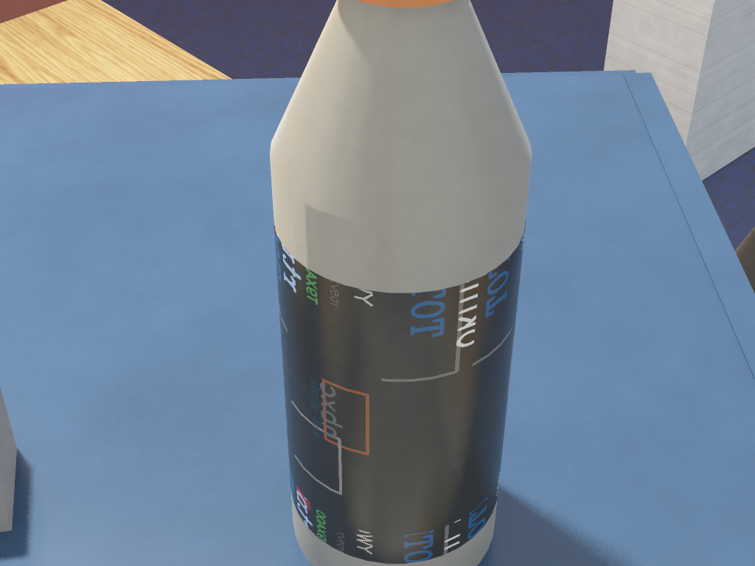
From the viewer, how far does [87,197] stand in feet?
1.49

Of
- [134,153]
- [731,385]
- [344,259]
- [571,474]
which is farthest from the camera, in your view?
[134,153]

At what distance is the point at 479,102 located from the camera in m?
0.23

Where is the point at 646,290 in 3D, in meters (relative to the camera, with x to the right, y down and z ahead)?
(0.094, 0.003, 0.412)

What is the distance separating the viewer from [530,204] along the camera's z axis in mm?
452

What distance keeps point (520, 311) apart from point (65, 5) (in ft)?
3.43

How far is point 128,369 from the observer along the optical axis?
380mm

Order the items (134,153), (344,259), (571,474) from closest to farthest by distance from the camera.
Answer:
(344,259)
(571,474)
(134,153)

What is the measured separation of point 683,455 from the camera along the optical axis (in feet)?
1.16

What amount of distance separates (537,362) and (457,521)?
0.10 metres

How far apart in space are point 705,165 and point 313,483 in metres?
2.19

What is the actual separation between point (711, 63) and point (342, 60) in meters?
2.07

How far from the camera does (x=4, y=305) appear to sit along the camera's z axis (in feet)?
1.33

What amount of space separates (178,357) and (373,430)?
12.9cm

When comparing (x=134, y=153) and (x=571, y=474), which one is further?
(x=134, y=153)

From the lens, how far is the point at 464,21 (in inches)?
9.08

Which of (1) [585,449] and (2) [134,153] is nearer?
(1) [585,449]

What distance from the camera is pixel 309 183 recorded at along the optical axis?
0.787 feet

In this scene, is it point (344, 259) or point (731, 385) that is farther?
point (731, 385)

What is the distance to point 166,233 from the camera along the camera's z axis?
1.434ft

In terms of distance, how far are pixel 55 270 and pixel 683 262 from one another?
224mm

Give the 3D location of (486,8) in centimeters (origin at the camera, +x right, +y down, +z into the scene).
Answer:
(27.4, -69.2, 298.0)

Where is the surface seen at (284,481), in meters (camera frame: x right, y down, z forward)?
(-0.027, 0.058, 0.344)
